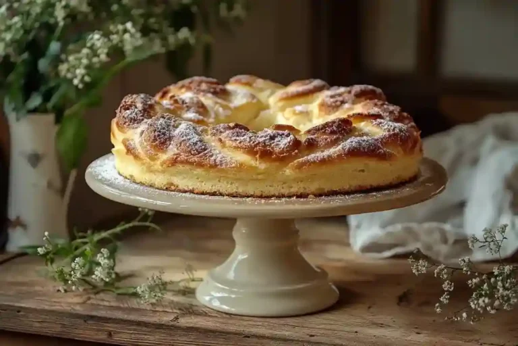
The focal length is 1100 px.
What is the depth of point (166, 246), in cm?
111.3
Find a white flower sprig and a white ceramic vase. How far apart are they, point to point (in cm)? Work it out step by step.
White flower sprig: pixel (102, 263), depth ≈ 95.0 cm
White ceramic vase: pixel (35, 182), depth ≈ 106.8 cm
Offset in the image plane ≈ 10.7 cm
Depth offset = 106.8 − 95.0 = 11.8 cm
Distance = √(offset in the image plane² + depth offset²) = √(10.7² + 11.8²) = 15.9 cm
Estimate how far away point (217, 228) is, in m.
1.19
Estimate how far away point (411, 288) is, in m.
0.98
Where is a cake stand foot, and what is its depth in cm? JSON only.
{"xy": [266, 274], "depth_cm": 93.5}
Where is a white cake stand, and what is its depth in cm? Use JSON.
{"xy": [264, 238], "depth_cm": 94.3}
